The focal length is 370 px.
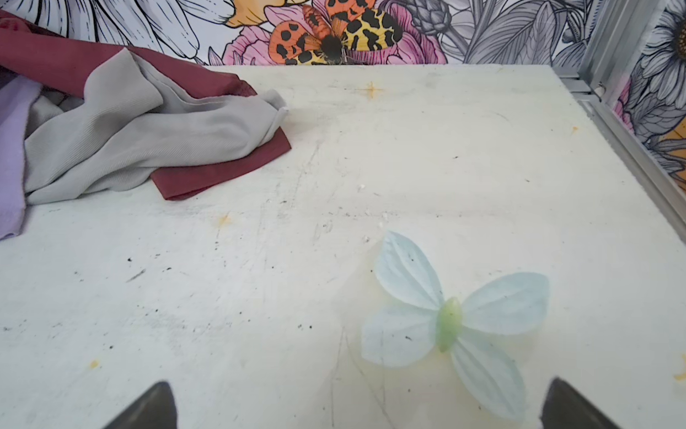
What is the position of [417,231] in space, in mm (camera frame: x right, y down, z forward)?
(51, 11, 250)

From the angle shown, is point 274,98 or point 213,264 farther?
point 274,98

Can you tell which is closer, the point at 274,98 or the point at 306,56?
the point at 274,98

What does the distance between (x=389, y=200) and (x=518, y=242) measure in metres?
0.091

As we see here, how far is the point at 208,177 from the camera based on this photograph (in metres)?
0.283

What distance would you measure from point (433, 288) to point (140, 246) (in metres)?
0.189

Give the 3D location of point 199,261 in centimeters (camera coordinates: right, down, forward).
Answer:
(-9.0, 2.7, 24.0)

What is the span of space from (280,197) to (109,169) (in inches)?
4.86

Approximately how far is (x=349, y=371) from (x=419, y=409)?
0.123 feet

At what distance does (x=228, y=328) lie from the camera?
0.693 feet

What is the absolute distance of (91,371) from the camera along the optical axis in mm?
199

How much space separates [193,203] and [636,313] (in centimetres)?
28.9

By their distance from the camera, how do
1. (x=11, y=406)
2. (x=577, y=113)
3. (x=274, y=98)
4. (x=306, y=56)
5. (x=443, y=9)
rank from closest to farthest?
(x=11, y=406), (x=274, y=98), (x=577, y=113), (x=443, y=9), (x=306, y=56)

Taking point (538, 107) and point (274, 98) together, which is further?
point (538, 107)

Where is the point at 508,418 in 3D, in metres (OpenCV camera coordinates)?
(0.079, 0.089, 0.177)

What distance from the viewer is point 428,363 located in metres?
0.195

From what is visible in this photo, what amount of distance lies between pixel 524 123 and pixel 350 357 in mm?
253

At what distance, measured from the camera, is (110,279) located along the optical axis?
0.769ft

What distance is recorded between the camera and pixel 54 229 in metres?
0.261

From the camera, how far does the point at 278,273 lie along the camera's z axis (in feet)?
0.763

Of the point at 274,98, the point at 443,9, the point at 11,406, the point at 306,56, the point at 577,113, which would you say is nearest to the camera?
the point at 11,406

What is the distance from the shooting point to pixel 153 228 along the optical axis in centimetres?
25.9

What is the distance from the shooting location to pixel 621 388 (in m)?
0.183
